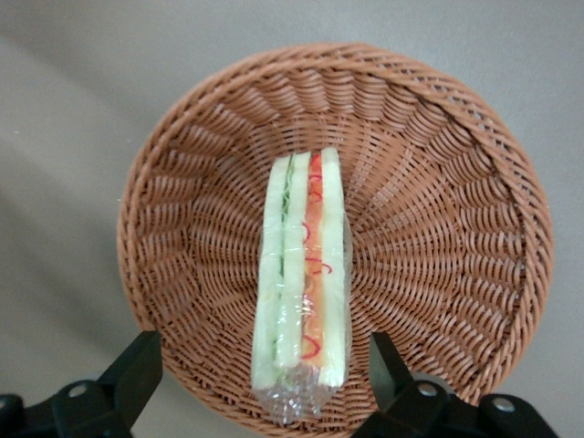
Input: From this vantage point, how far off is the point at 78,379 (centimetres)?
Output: 36.9cm
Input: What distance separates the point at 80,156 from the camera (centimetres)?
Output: 30.2cm
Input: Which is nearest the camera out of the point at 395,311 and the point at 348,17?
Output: the point at 348,17
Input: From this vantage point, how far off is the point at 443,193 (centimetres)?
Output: 25.7cm
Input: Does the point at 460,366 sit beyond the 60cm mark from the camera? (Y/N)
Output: N
